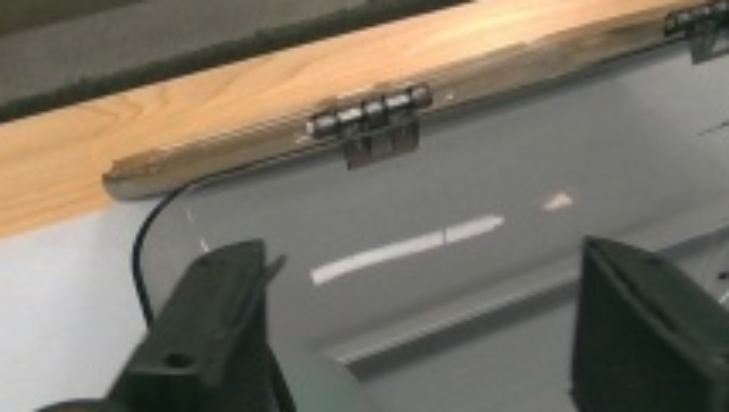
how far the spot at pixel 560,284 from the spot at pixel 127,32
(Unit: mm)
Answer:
1367 millimeters.
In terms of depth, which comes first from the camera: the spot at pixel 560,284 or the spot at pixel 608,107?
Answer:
The spot at pixel 608,107.
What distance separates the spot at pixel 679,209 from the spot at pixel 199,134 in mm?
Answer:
211 millimeters.
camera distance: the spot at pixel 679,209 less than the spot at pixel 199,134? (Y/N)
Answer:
Y.
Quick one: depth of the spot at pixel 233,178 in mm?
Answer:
168 millimeters.
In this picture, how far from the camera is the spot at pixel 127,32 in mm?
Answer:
1467 millimeters.
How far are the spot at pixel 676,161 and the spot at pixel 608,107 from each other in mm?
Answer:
51 millimeters.
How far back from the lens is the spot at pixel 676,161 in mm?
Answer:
246 millimeters.
